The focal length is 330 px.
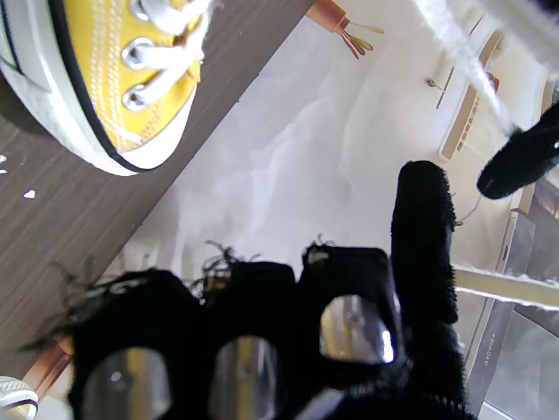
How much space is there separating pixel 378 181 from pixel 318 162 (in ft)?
0.347

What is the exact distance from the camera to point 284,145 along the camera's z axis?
20.37 inches

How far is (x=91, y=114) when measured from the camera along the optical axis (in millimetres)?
112

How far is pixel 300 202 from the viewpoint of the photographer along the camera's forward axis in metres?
0.507

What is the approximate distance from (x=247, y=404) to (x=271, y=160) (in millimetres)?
450

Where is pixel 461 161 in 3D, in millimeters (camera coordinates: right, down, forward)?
(328, -87, 578)

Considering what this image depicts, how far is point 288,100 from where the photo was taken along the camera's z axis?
532 mm

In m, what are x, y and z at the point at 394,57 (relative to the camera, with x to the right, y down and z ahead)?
(0.203, -0.266, 0.573)

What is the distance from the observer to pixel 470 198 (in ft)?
1.878

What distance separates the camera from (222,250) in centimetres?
47.2

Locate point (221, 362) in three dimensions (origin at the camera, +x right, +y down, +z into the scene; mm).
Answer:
(-15, 39, 84)

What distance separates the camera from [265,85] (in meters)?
0.528

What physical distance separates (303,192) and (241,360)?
434 mm

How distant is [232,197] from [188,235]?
0.082 m

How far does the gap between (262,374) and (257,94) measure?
49.7cm

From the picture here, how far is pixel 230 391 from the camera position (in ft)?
0.261

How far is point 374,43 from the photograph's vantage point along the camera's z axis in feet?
1.862

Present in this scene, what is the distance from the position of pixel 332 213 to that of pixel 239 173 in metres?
0.155
